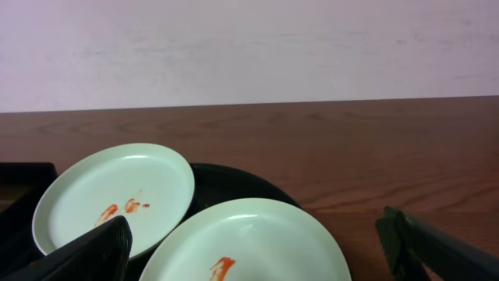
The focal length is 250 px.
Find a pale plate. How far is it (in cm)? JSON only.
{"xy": [141, 172], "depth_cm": 35.7}
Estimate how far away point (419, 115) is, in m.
0.512
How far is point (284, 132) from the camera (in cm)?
48.4
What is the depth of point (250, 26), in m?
0.520
